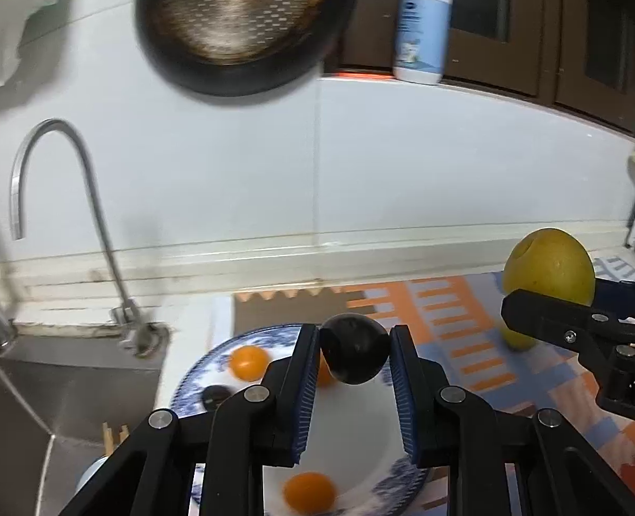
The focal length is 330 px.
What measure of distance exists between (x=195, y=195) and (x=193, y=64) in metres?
0.147

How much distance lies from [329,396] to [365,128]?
273 mm

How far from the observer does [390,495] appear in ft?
0.564

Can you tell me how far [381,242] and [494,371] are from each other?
0.697ft

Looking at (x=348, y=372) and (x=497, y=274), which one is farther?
(x=497, y=274)

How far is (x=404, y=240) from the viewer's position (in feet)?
1.355

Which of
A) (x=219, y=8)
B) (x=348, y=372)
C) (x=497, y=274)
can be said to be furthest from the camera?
(x=497, y=274)

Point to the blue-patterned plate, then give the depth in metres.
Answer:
[400,489], 0.174 metres

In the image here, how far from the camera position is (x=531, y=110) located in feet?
1.104

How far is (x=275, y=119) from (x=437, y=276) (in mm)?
286

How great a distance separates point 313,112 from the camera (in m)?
0.316

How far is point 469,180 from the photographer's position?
0.383 m

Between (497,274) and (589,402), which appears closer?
(589,402)

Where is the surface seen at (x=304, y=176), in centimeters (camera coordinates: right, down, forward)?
(-1.6, -9.1, 35.4)

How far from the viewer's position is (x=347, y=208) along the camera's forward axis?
38.2cm

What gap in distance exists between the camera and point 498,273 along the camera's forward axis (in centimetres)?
40.9

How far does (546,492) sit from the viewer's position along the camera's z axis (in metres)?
0.039

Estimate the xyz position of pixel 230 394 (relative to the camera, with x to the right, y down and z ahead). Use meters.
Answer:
(-0.073, 0.110, 0.240)
